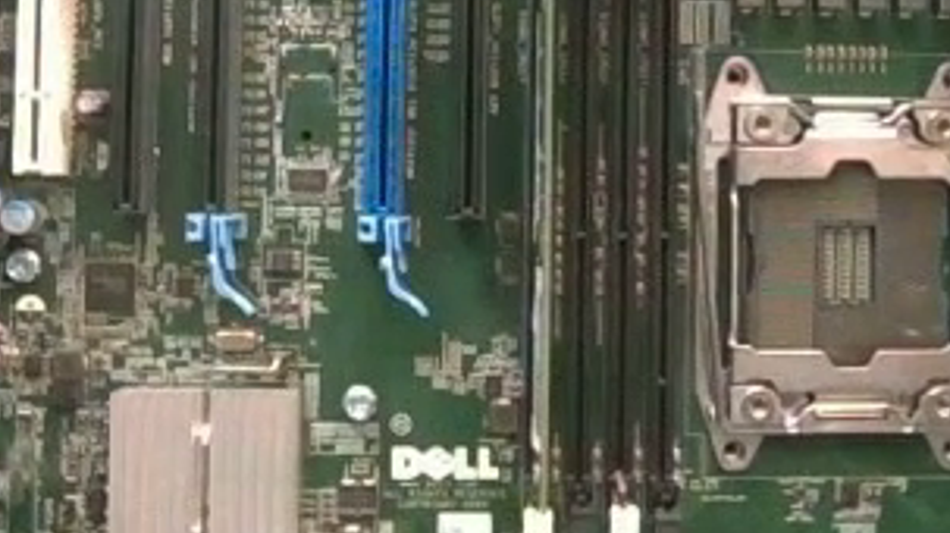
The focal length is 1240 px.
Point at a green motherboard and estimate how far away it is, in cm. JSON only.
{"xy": [327, 443], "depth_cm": 30.5}
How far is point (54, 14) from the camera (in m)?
0.295
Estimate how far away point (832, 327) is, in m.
0.311
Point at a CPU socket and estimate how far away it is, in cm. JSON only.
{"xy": [835, 205], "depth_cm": 31.2}
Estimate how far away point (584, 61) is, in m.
0.310
